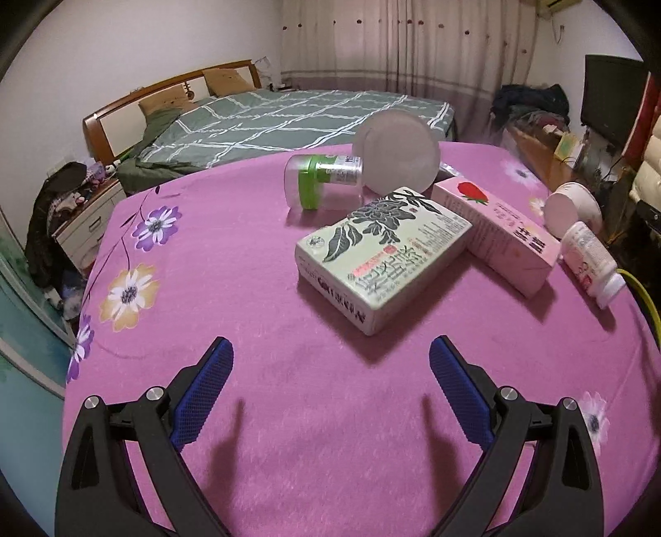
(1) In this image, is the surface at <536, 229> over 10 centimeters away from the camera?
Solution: yep
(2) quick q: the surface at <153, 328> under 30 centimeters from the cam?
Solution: yep
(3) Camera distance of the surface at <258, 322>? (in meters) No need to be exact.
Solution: Somewhere near 0.16 meters.
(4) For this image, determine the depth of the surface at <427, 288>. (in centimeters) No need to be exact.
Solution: That's 17 centimeters.
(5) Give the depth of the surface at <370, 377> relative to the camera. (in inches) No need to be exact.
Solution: Around 5 inches.
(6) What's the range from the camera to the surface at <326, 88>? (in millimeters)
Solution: About 2479 millimeters from the camera.
